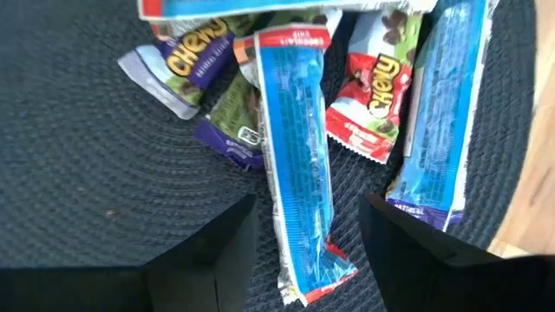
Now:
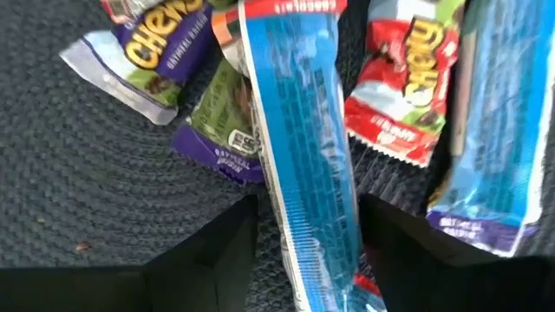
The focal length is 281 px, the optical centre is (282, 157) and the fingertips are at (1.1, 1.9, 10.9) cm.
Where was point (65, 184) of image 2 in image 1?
[102, 161]
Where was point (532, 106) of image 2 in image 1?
[459, 124]
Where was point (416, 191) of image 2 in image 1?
[378, 184]
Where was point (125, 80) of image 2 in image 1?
[164, 83]
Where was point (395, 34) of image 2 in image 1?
[366, 64]
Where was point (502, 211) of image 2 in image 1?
[437, 200]
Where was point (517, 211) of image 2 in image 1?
[447, 200]
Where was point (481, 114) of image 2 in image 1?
[425, 127]
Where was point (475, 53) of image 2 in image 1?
[422, 82]
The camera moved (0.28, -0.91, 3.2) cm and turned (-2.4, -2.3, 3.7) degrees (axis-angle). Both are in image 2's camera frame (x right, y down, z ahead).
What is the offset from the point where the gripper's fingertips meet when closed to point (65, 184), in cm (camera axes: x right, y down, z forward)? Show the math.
Same point in image 1: (102, 161)
Lens distortion: small
Without the rotation = (102, 161) rotated by (2.4, 2.3, -3.7) degrees = (118, 160)
Shift in x = 118 − 65 = 53 px
Pixels from centre = 118 − 282 = -164 px
Depth = (focal length × move right − pixels from centre × move ahead) ÷ shift = (281 × 0.28 − (-164) × 3.2) ÷ 53 = (78.68 − (-524.8)) ÷ 53 = 603.48 ÷ 53 = 11.4 cm
Right of the camera = (x − centre x) × depth ÷ focal length = (65 − 282) × 11.4 ÷ 281 = -8.8 cm
Down from the camera = (y − centre y) × depth ÷ focal length = (184 − 157) × 11.4 ÷ 281 = 1.1 cm
Offset = (right, down, depth) − fingertips = (-8.8, 1.1, 11.4) − (1.1, 1.9, 10.9) = (-9.9, -0.8, 0.5) cm
Is that point where the fingertips would close? no
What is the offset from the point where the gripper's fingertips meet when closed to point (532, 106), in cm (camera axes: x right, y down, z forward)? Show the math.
Same point in image 1: (459, 124)
Lens distortion: small
Without the rotation = (459, 124) rotated by (2.4, 2.3, -3.7) degrees = (473, 99)
Shift in x = 473 − 532 = -59 px
Pixels from centre = 473 − 282 = 191 px
Depth = (focal length × move right − pixels from centre × move ahead) ÷ shift = (281 × 0.28 − 191 × 3.2) ÷ (-59) = (78.68 − 611.2) ÷ (-59) = -532.52 ÷ (-59) = 9.0 cm
Right of the camera ≈ 8.2 cm
Down from the camera ≈ -1.7 cm
Offset = (right, down, depth) − fingertips = (8.2, -1.7, 9.0) − (1.1, 1.9, 10.9) = (7.1, -3.6, -1.9) cm
Is that point where the fingertips would close? no
